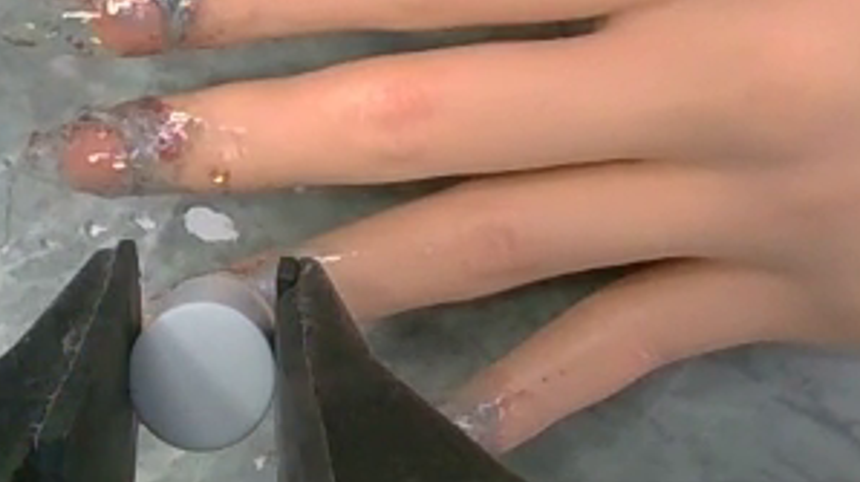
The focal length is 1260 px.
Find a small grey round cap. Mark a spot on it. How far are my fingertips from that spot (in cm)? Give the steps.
Where the fingertips would meet: at (204, 276), depth: about 14.9 cm
Small grey round cap: at (200, 356), depth: about 13.3 cm
Forward = object depth - fingertip depth = 13.3 - 14.9 = -1.6 cm
Right of the fingertips: about 0.0 cm
Down from the fingertips: about 0.7 cm
Straight-line distance = sqrt(forward^2 + right^2 + down^2) = sqrt((-1.6)^2 + 0.0^2 + 0.7^2) = 1.7 cm
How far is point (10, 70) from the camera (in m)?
0.20
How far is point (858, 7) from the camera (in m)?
0.15
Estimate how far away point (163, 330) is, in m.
0.13
